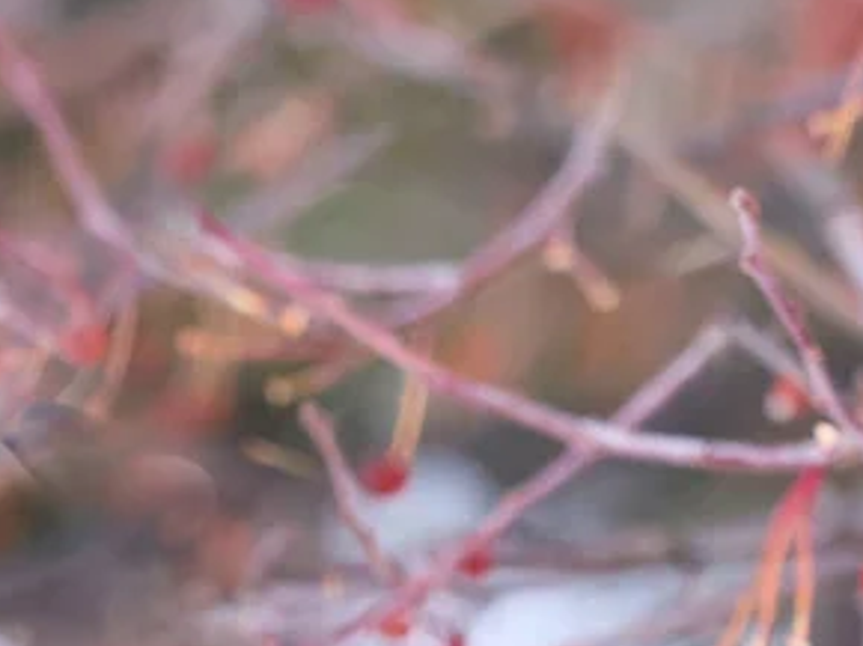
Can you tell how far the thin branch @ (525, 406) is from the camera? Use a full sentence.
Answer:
In this image, the depth of the thin branch @ (525, 406) is roughly 852 millimetres.
